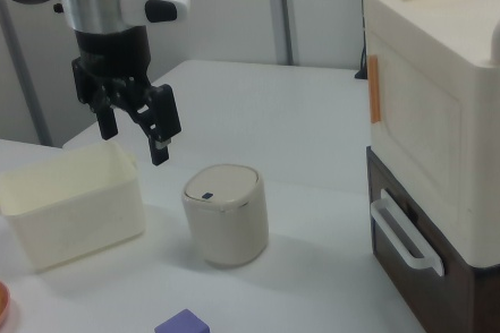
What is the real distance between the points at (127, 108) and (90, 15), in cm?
11.8
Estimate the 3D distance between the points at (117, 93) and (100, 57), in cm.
5.2
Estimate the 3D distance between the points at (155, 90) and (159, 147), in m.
0.076
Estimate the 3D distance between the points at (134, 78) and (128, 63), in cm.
1.9
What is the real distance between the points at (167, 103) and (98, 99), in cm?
10.1
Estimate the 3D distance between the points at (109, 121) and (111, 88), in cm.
7.6
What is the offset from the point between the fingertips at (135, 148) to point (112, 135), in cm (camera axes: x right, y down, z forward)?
-3.3, -1.9, 2.3
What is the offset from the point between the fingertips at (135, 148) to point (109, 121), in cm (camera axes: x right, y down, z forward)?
-3.4, -3.5, 0.9
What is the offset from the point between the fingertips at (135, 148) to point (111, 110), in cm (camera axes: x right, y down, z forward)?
-3.0, -4.8, 0.5
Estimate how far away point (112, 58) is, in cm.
72.7
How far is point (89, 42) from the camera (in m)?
0.720
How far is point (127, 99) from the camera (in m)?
0.771
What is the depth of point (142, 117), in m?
0.777
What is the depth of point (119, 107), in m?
0.796
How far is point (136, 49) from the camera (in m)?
0.735
